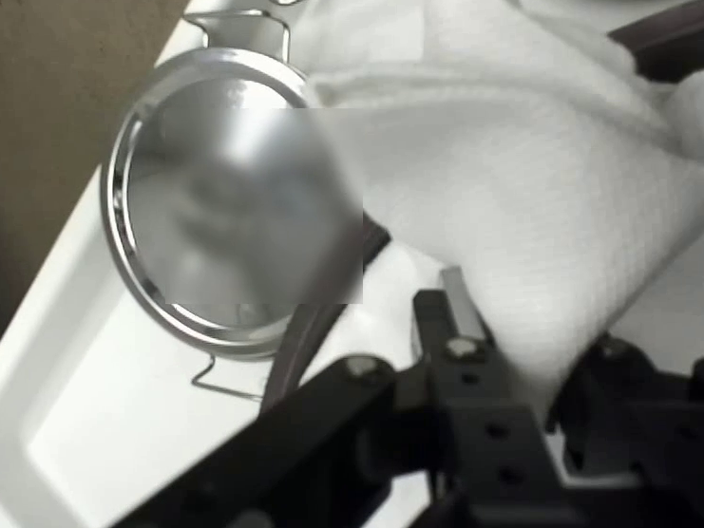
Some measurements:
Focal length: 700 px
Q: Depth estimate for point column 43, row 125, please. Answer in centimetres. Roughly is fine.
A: I'd estimate 141 cm.
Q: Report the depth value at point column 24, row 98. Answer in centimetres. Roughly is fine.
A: Roughly 142 cm from the viewpoint.
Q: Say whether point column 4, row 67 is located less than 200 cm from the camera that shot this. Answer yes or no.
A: Yes
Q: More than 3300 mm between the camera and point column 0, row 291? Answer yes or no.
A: No
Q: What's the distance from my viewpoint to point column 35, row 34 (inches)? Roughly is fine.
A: The camera is 54 in from point column 35, row 34.
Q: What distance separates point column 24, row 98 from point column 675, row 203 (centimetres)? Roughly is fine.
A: The distance is about 151 cm.
